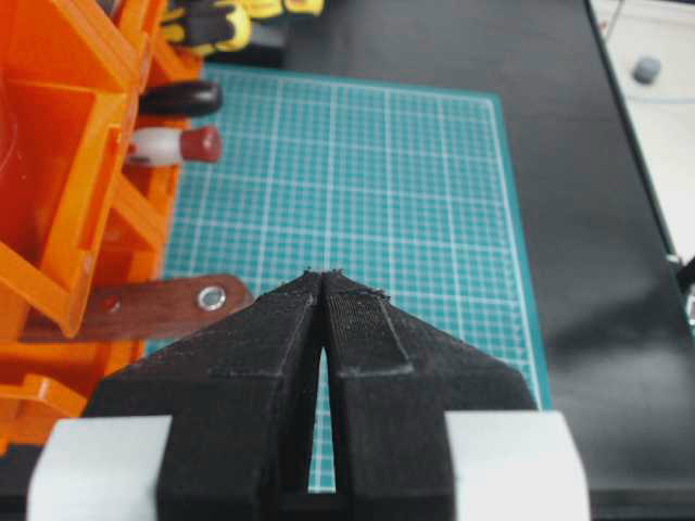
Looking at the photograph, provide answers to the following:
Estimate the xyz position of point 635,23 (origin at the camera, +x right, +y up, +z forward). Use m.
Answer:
(1.124, 0.872, 2.568)

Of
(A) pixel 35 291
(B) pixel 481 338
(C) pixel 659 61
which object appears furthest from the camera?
(C) pixel 659 61

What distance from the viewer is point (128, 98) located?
0.823 feet

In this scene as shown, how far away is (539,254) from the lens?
1.919ft

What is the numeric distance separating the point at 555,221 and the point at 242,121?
29.5 centimetres

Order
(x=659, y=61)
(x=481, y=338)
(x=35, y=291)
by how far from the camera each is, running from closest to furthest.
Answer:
(x=35, y=291), (x=481, y=338), (x=659, y=61)

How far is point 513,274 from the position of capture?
56.6cm

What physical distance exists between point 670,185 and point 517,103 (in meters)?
1.60

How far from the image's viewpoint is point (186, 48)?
41.3 centimetres

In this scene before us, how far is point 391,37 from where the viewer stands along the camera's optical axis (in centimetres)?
73.8

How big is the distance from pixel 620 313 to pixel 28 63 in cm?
47.9

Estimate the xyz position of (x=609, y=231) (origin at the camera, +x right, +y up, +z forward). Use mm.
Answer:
(244, 22, 612)

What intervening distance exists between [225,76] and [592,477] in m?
0.47

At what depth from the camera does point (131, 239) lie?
33.1cm

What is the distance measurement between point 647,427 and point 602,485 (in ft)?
0.21

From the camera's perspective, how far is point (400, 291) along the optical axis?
541 millimetres

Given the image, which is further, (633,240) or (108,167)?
(633,240)

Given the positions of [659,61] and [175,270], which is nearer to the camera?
[175,270]

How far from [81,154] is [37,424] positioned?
0.13 metres

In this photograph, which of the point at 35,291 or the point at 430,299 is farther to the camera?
the point at 430,299

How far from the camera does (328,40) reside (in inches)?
28.36

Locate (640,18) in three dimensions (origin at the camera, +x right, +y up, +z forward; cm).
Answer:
(115.2, 89.7, 259.3)

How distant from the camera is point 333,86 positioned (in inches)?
26.68
